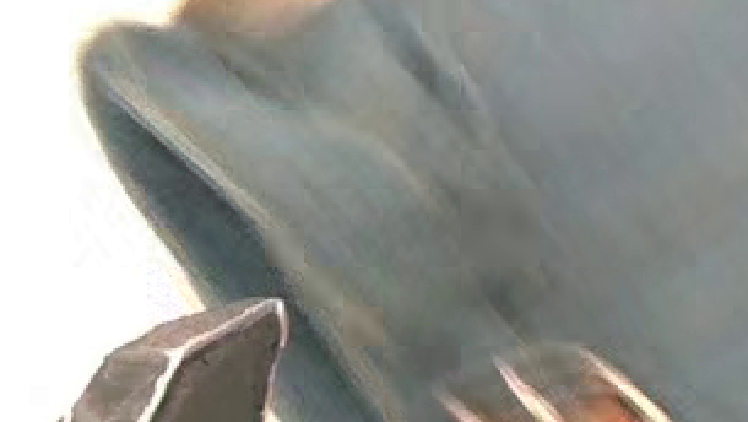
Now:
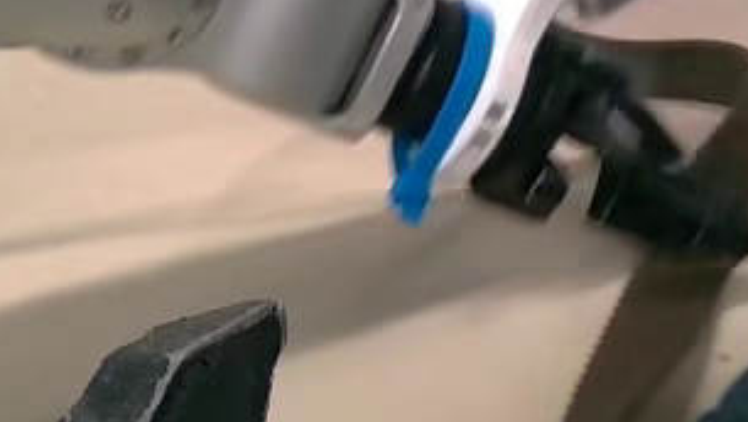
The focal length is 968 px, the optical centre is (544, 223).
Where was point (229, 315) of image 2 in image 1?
on the gripper
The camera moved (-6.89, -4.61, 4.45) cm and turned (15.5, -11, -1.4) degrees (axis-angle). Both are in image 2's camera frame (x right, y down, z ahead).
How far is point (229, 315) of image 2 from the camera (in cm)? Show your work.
Same point in image 1: it moves with the camera, so can't triangulate
Depth by eye ≈ 9.4 cm
